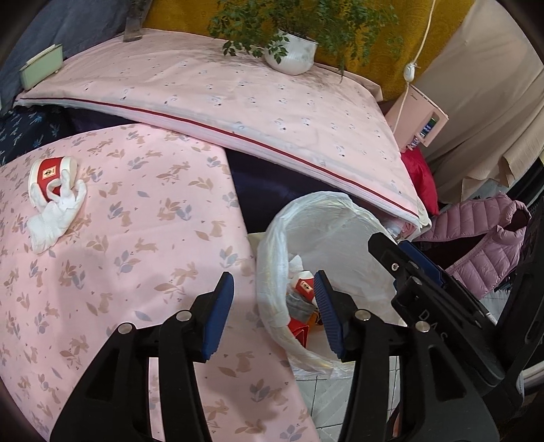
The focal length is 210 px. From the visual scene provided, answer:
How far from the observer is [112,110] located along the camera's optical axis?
0.900 feet

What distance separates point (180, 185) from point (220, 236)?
0.094m

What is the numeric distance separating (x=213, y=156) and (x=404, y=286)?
12.17 inches

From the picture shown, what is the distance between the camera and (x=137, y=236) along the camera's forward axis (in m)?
0.211

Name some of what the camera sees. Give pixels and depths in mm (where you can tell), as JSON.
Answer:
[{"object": "red-and-white paper cup", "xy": [304, 285], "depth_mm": 377}, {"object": "purple jacket", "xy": [486, 244]}]

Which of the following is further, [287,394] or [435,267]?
[287,394]

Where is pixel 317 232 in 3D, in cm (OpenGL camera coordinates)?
(8.1, -2.1, -37.3)

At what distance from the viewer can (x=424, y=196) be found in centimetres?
67.2

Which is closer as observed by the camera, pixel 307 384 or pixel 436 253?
pixel 436 253

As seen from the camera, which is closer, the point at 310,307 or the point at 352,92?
the point at 310,307

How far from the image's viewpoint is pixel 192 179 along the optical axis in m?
0.275

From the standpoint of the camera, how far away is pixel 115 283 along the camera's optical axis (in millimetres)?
175

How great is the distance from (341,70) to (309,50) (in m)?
0.116

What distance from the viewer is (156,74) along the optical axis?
13.68 inches

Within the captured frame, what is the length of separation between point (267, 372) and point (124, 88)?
521 millimetres

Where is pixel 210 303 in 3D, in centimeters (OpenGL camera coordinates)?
(-2.9, -3.8, -8.8)

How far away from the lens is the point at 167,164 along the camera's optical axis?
0.275 metres

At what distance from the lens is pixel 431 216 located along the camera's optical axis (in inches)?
28.53
